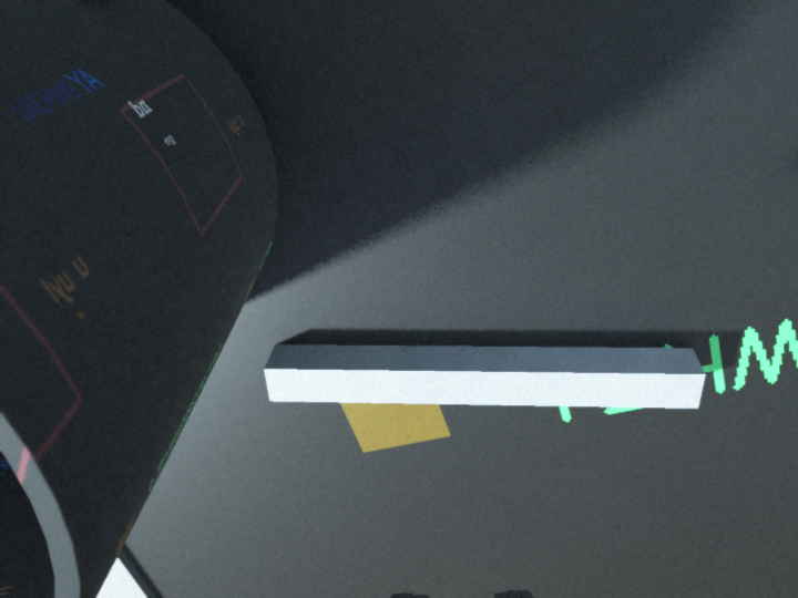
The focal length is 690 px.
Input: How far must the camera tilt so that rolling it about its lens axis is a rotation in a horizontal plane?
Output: 31°.
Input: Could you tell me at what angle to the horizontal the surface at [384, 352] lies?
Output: 90°.
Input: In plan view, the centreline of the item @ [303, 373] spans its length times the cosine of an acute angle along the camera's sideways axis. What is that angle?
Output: 3°.
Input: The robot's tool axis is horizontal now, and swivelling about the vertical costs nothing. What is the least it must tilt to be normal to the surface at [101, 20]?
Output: 2°.
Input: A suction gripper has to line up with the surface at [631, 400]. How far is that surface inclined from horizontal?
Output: 0°.
